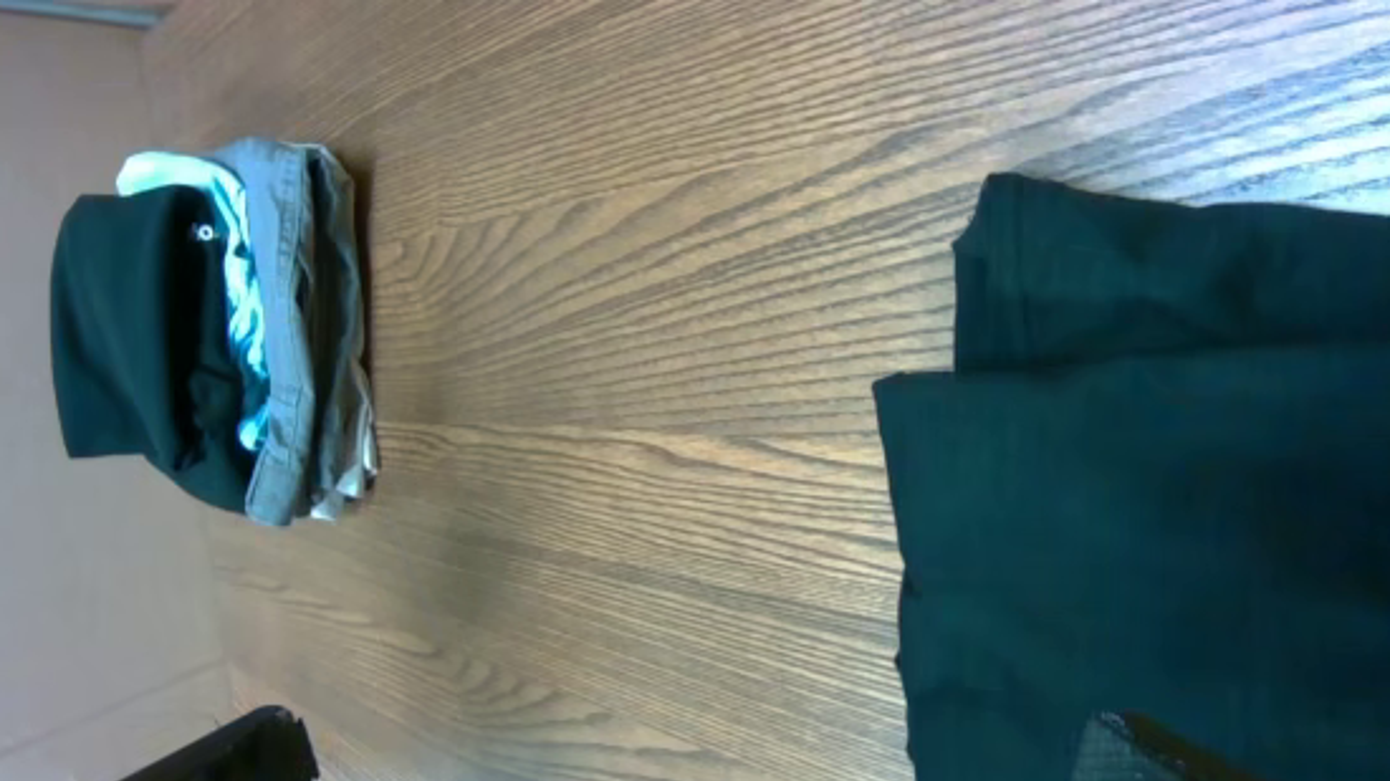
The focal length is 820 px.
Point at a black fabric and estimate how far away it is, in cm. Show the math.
Location: (147, 375)
Edges: (128, 199), (158, 465)
Span in pixels = sqrt((158 - 128)^2 + (465 - 199)^2) = 268 px
Physical span: about 18.4 cm
Depth = focal length * physical span / span in pixels = 820 * 18.4 / 268 = 56.3 cm
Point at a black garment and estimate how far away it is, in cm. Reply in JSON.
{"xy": [1196, 466], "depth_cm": 20.6}
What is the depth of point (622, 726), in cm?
46.4
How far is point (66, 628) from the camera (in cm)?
81.2
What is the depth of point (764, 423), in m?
0.367
